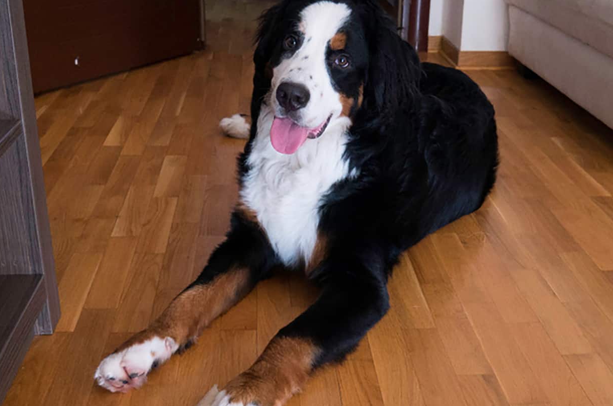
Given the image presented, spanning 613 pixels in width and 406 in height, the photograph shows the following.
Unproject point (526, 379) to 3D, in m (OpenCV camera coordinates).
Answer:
(0.45, 0.36, 1.56)

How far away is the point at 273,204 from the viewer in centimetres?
180

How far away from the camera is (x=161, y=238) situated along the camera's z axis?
212 cm

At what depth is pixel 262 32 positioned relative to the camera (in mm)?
1802

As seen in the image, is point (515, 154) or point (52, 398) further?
point (515, 154)

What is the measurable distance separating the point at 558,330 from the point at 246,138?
1.51 meters

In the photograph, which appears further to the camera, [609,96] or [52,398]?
[609,96]

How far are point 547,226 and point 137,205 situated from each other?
4.03 feet

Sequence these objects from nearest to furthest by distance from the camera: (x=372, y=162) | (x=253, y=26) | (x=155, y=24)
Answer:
(x=372, y=162) < (x=155, y=24) < (x=253, y=26)

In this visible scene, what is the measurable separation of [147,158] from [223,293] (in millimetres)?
1115

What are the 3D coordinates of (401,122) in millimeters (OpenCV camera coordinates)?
(233, -198, 1888)

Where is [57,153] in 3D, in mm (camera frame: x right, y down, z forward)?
(-874, -173, 2725)

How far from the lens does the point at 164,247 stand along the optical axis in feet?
6.79

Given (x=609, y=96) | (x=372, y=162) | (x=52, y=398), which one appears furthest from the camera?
(x=609, y=96)

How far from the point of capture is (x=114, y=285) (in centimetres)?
188

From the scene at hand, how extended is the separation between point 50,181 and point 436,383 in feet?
4.93

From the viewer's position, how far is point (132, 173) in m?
2.57

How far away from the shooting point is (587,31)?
2905 mm

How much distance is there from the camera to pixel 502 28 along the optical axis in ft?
13.0

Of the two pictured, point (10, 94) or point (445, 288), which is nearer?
point (10, 94)

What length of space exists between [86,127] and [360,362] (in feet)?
5.97

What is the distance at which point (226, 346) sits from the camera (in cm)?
165

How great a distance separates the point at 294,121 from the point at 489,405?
0.71 metres
